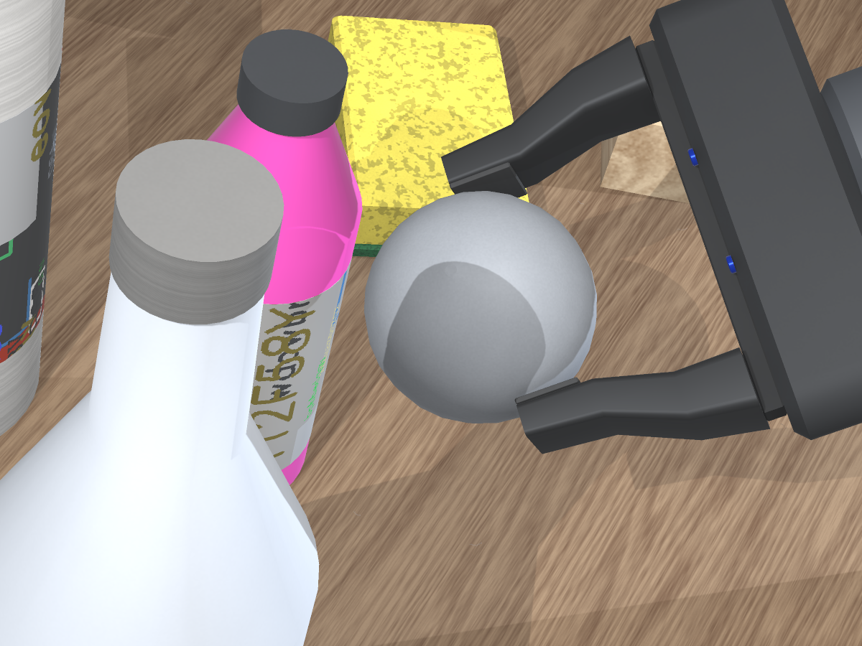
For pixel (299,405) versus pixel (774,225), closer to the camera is pixel (774,225).
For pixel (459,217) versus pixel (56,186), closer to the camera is pixel (459,217).
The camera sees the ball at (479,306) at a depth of 22.3 inches.
